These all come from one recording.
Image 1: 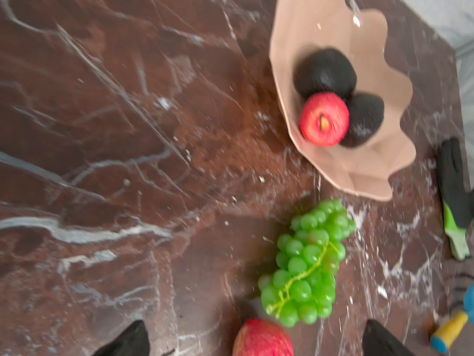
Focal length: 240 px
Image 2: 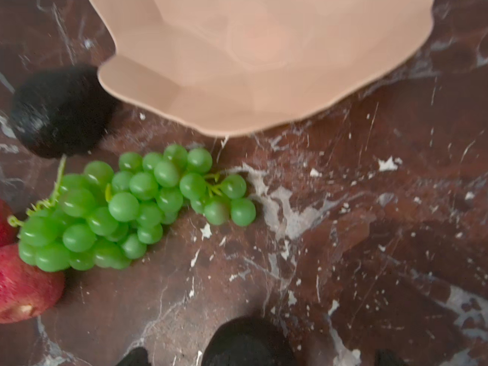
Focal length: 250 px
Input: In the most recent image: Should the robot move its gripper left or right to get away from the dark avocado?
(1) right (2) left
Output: 1
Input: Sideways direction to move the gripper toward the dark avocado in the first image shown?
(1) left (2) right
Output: 2
